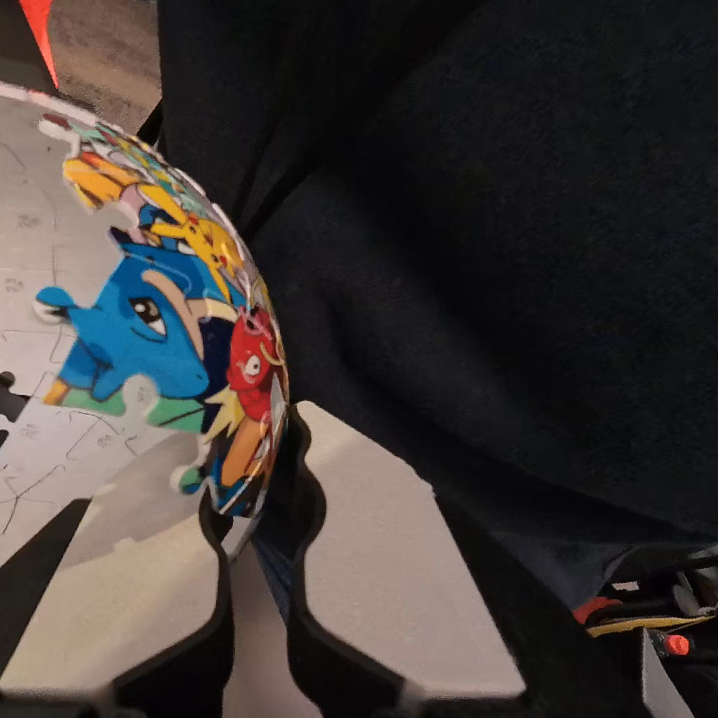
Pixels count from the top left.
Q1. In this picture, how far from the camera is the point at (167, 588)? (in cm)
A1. 6.6cm

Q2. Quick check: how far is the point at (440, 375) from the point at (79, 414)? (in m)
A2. 0.130m

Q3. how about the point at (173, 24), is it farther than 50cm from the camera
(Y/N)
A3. N

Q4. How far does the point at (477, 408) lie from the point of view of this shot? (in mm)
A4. 201mm

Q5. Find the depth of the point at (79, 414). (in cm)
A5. 12.2cm

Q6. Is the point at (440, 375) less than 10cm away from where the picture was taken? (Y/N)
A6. N

